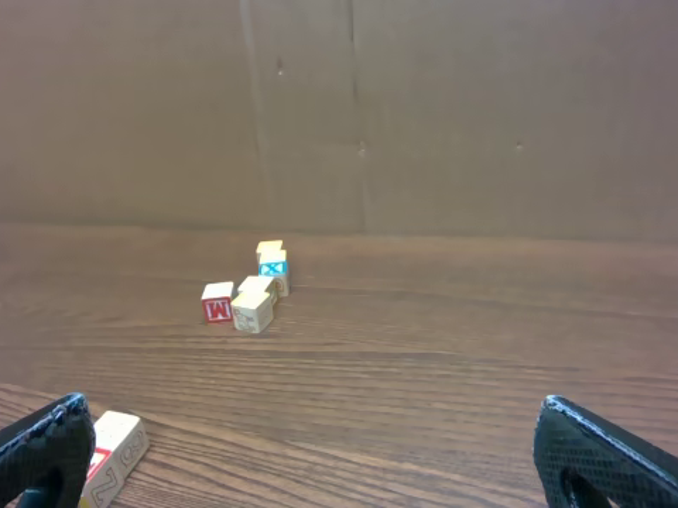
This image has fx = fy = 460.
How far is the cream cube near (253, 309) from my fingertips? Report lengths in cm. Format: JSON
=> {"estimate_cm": 35.1}
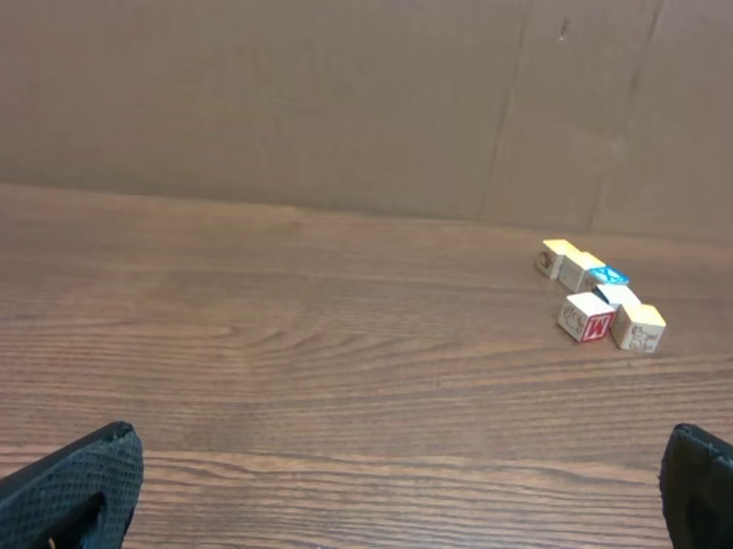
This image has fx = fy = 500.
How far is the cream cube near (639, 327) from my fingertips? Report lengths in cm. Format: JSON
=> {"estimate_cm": 37.9}
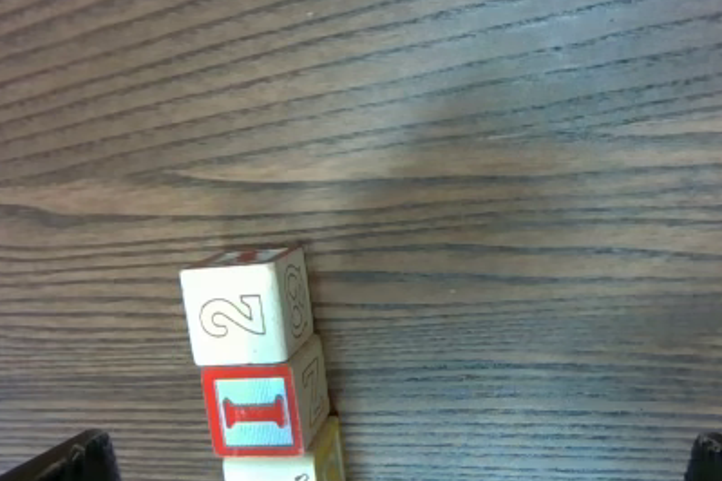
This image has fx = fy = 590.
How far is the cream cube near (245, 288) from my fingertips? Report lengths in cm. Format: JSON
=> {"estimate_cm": 9.3}
